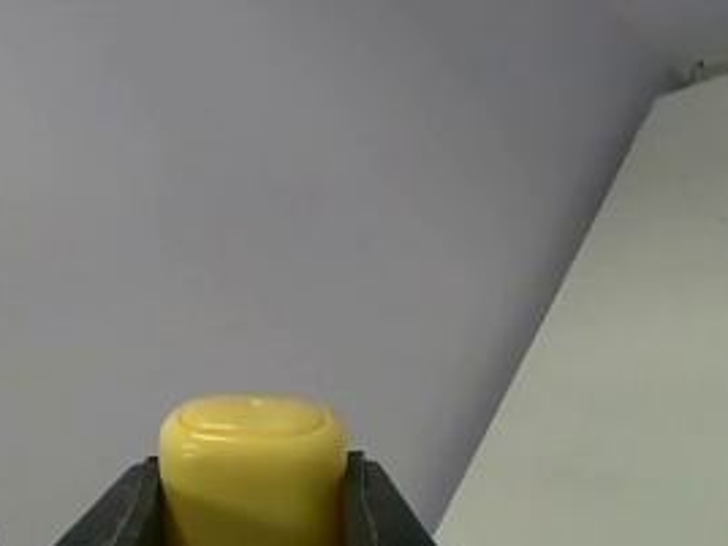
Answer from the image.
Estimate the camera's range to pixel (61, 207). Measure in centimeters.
62.2 centimeters
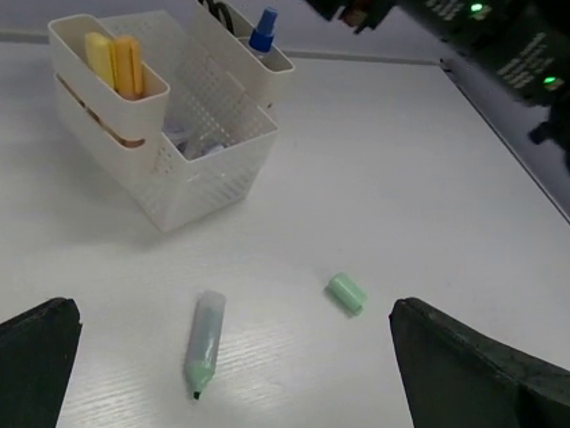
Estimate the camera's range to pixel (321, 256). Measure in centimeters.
57.6 centimeters
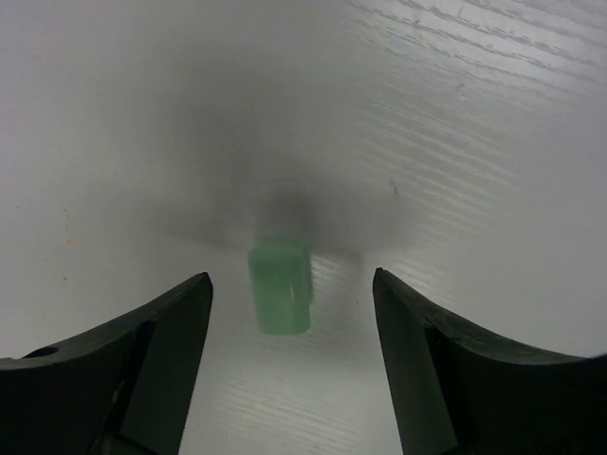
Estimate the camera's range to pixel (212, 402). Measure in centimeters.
20.7 centimeters
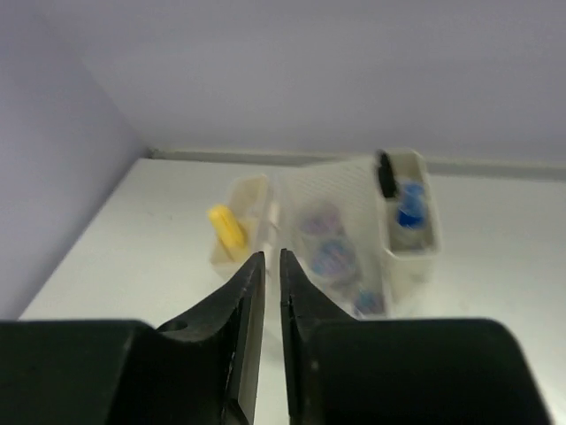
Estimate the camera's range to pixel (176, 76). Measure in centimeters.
57.6 centimeters
